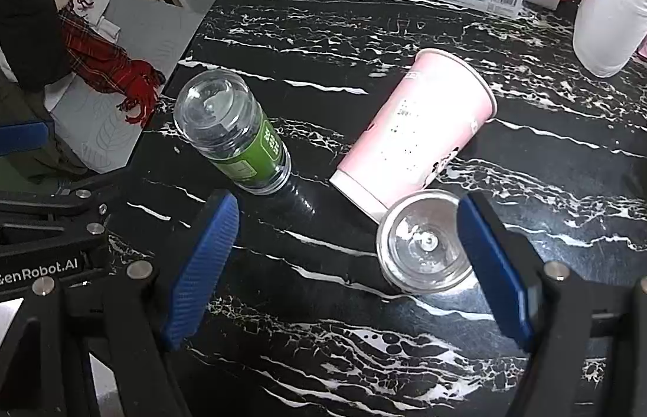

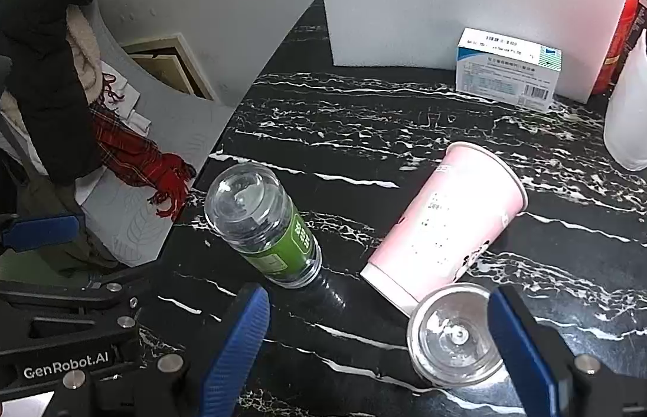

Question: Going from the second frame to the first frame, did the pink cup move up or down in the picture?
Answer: Up

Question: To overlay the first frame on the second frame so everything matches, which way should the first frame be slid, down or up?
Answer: Down

